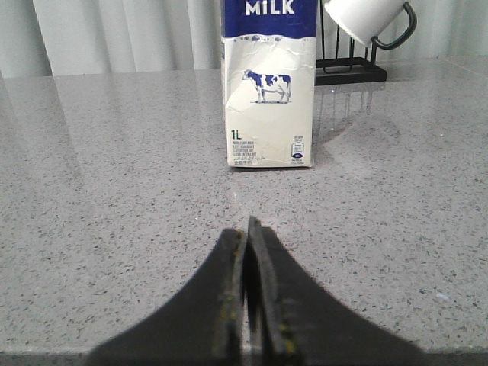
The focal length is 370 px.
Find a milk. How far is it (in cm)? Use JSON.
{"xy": [268, 36], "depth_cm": 28.2}
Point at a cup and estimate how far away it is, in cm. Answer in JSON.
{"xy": [363, 18], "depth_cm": 51.4}
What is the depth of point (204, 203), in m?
0.289
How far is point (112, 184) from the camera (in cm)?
32.6
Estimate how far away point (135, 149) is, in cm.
39.6
